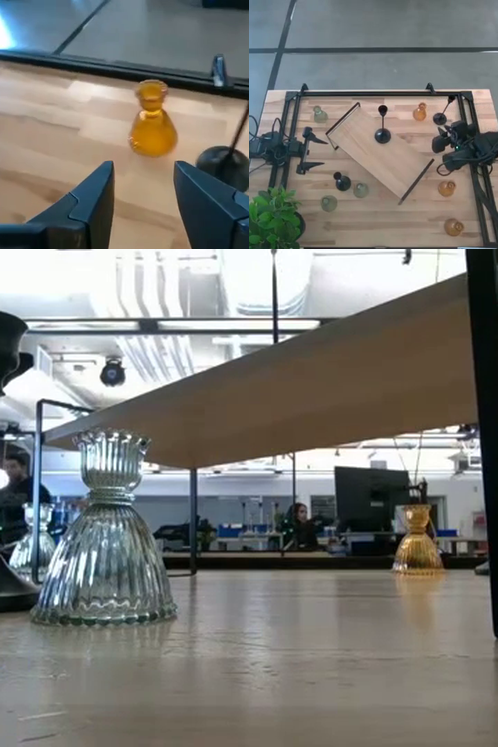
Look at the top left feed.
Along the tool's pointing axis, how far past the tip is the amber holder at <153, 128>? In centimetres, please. 20.0
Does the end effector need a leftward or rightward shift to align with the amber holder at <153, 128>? right
